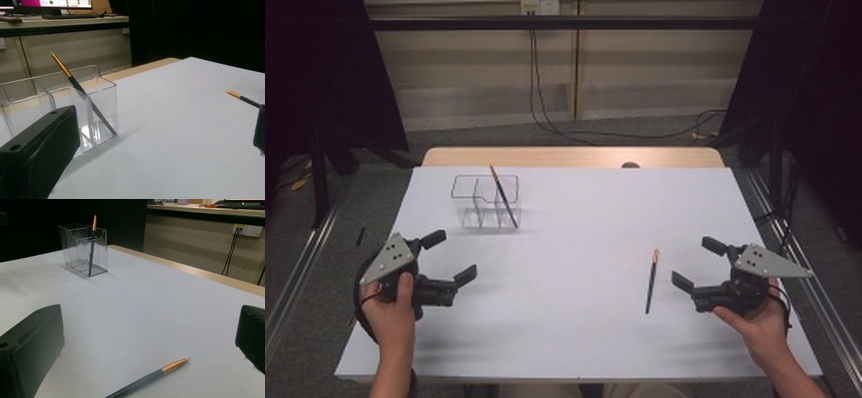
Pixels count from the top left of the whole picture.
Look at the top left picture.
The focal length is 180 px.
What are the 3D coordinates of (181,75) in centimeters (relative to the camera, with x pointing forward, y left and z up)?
(53.0, -14.9, 7.1)

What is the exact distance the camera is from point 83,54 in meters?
1.69

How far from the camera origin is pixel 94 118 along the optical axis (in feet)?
0.80

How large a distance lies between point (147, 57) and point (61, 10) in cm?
95.0

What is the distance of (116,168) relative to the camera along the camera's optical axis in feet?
0.75

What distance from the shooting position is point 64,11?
183.2cm

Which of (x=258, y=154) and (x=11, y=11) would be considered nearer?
(x=258, y=154)

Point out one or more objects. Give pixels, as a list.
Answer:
- clear holder (54, 108)

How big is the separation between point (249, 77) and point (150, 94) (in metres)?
0.33

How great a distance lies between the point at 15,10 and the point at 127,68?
1.14 m

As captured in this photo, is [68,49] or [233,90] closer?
[233,90]

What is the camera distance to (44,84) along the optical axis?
9.50 inches

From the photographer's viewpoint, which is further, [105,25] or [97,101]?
[105,25]

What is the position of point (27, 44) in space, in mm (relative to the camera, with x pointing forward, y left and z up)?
(1347, 749, 397)

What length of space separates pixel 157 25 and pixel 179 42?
0.873 ft

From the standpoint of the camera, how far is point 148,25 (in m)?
1.54

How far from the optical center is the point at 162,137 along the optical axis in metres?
0.28

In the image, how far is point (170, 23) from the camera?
153.0 centimetres
